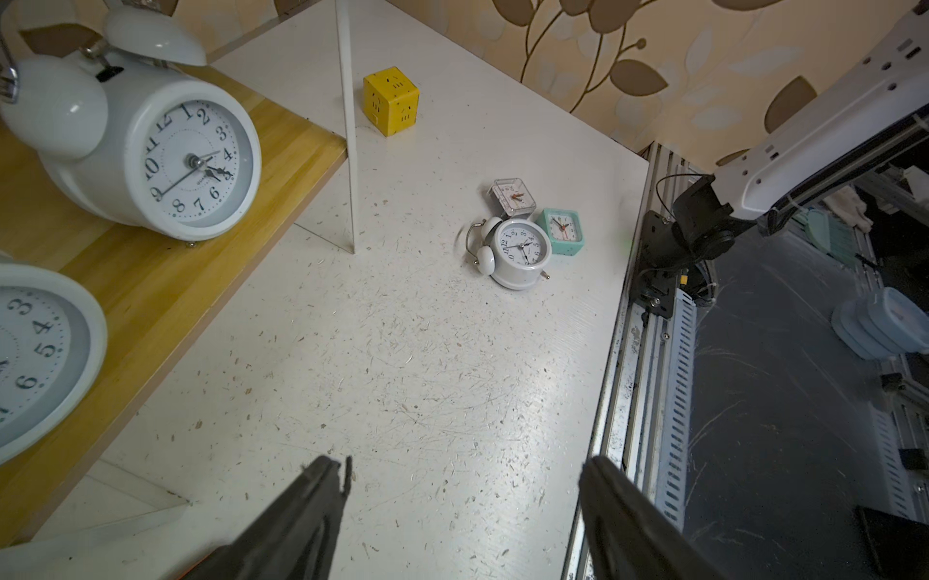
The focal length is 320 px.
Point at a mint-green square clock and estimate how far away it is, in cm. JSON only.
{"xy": [559, 222], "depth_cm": 49.0}
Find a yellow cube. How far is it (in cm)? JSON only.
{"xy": [392, 95], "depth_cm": 46.0}
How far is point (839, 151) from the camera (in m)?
0.316
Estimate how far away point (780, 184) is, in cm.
35.5
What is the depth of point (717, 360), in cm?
48.6
